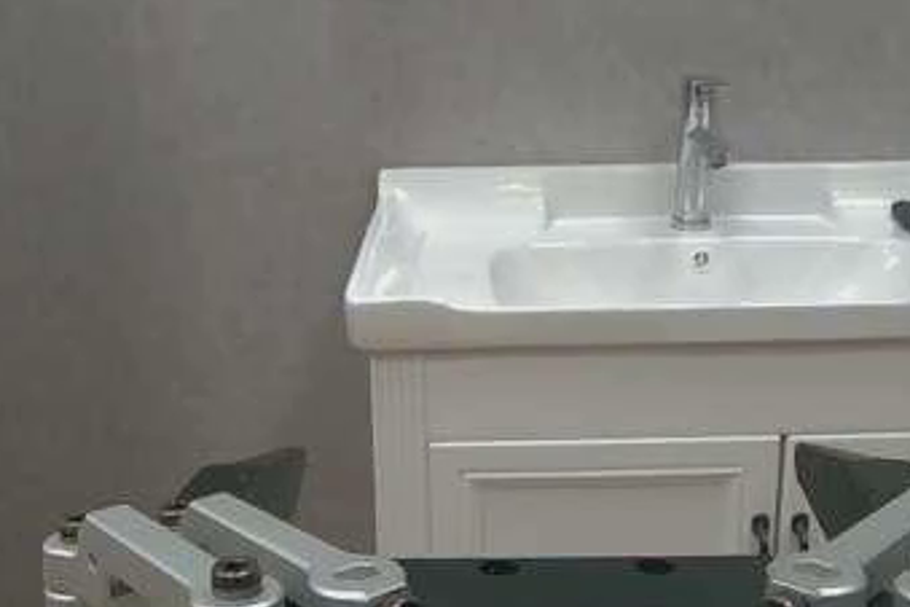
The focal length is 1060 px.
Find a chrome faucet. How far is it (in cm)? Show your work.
Position in the image: (704, 154)
Opposite edges: (696, 228), (709, 78)
Size in the image = √((709 − 696)² + (228 − 78)²) = 151 px
True size ≈ 18.9 cm
Depth = focal length × true size ÷ size in the image = 1060 × 18.9 ÷ 151 = 132.7 cm
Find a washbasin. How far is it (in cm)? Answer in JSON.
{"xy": [538, 256], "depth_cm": 127.8}
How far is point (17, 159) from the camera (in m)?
1.369
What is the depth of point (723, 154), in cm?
127.7
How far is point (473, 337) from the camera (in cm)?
94.9
